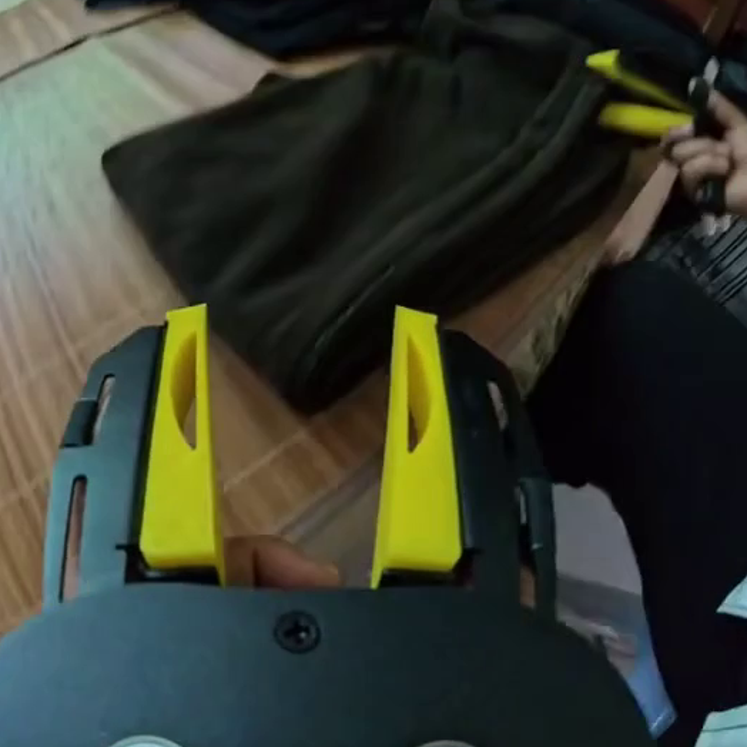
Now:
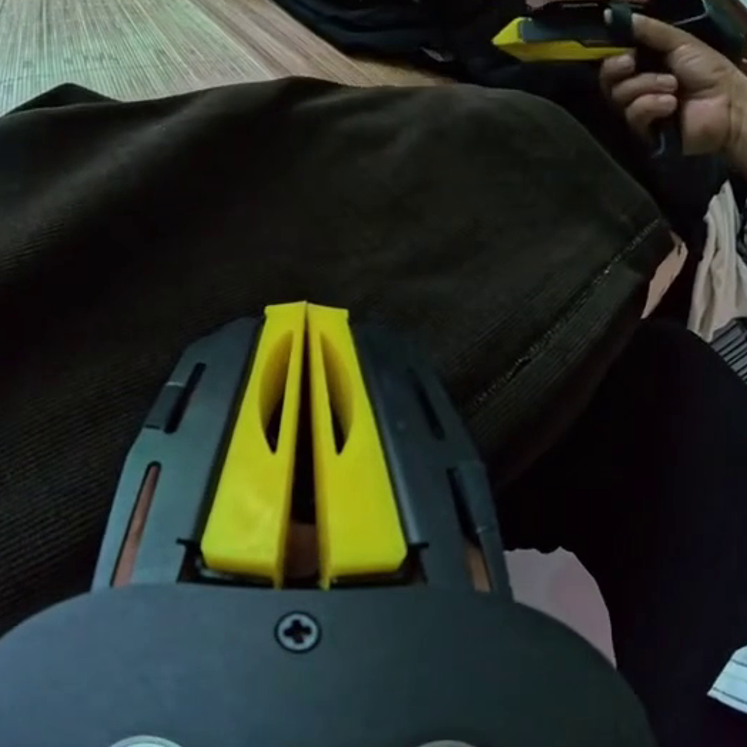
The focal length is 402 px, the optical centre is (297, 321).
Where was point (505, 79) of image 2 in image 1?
[443, 33]
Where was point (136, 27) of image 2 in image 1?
[72, 109]
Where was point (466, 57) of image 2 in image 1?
[400, 20]
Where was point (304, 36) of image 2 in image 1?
[232, 56]
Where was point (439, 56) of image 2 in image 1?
[374, 25]
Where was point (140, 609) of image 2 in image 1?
on the gripper
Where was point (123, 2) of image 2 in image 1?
[55, 79]
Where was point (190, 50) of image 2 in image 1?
[126, 120]
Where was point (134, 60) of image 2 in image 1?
[80, 155]
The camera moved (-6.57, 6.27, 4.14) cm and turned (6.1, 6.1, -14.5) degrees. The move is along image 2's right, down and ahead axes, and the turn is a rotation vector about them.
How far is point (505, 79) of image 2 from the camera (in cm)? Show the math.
Same point in image 1: (443, 33)
Lens distortion: too large to triangulate
Estimated depth ≈ 51.0 cm
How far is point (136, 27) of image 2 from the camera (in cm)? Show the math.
Same point in image 1: (72, 109)
Lens distortion: too large to triangulate
Estimated depth ≈ 39.3 cm
